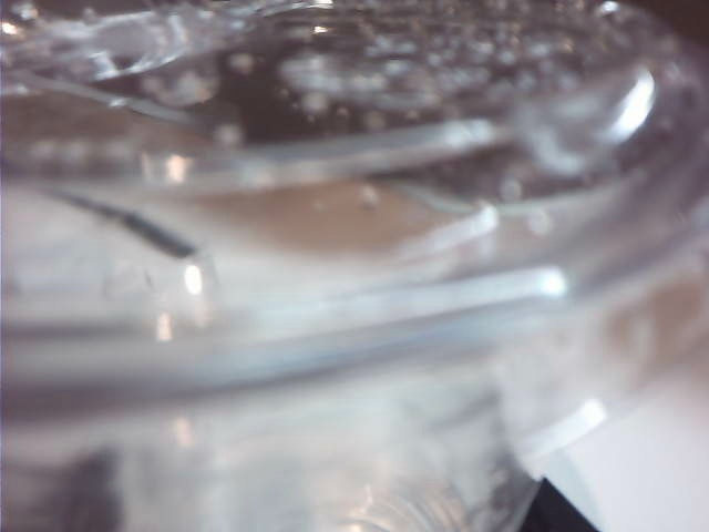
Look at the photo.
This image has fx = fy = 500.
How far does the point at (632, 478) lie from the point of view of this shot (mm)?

Around 171 mm

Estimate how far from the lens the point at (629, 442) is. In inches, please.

Around 7.2 in

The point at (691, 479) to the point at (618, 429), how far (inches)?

Around 1.0 in

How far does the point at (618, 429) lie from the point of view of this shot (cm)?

Around 18.7 cm

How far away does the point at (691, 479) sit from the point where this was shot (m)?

Around 0.169 m

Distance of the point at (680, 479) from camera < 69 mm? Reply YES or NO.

NO

